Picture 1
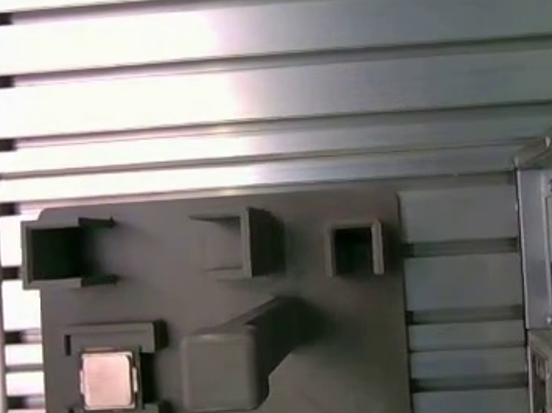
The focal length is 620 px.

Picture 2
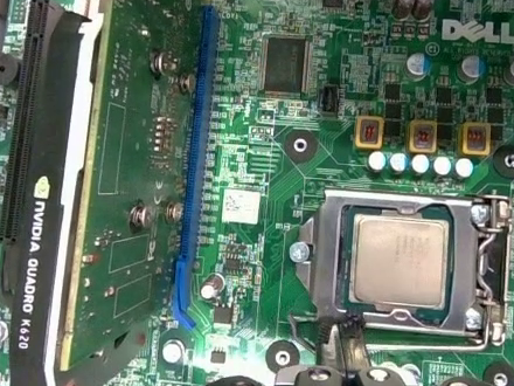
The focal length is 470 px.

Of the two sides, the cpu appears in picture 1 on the left.
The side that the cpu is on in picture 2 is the right.
